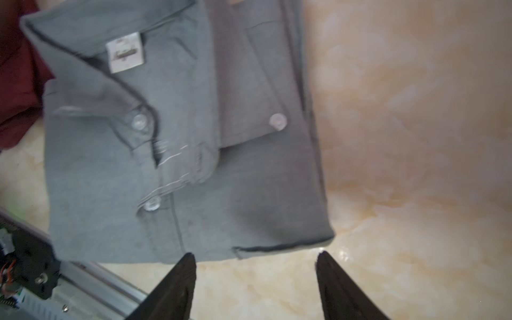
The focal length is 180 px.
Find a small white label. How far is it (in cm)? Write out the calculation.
Position in the image: (123, 48)
Edge pixels: (108, 58), (142, 47)
Size in pixels = √((142 − 108)² + (58 − 47)²) = 36 px
True size ≈ 3.0 cm
Depth = focal length × true size / size in pixels = 180 × 3.0 / 36 = 15.0 cm
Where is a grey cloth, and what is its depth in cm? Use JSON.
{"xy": [226, 176], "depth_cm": 13.3}
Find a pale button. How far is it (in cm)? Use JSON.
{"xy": [278, 121], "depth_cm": 12.7}
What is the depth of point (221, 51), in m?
0.122
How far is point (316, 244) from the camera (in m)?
0.124
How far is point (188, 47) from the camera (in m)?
0.137
